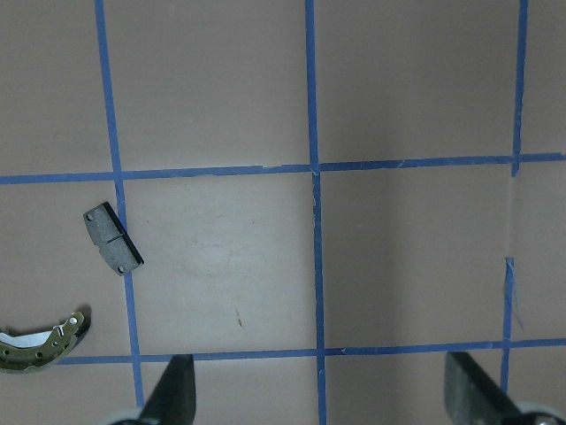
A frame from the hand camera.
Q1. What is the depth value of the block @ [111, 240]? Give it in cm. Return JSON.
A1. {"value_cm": 50.2}

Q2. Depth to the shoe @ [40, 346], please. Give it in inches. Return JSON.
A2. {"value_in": 20.2}

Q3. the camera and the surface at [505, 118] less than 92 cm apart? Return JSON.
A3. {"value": true}

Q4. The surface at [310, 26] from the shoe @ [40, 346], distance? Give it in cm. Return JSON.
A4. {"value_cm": 51.1}

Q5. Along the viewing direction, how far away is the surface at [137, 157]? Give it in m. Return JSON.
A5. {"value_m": 0.496}

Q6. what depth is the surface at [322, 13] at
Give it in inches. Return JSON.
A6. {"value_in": 18.5}

